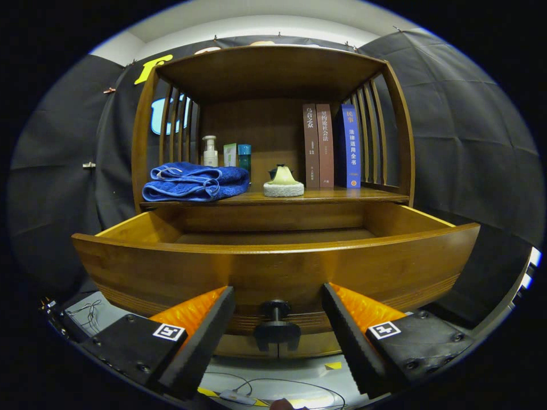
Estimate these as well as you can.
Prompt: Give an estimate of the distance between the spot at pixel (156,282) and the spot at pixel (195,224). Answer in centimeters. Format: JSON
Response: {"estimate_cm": 32.6}

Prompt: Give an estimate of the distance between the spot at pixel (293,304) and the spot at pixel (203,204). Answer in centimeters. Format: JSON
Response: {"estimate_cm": 22.9}

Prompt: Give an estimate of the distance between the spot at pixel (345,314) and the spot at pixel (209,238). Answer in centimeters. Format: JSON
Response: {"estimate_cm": 37.9}

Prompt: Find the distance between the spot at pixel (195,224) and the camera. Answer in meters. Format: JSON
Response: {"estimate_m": 0.448}

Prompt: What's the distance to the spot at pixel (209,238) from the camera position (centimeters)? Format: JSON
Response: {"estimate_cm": 41.2}

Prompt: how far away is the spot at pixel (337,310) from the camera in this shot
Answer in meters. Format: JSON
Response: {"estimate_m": 0.095}

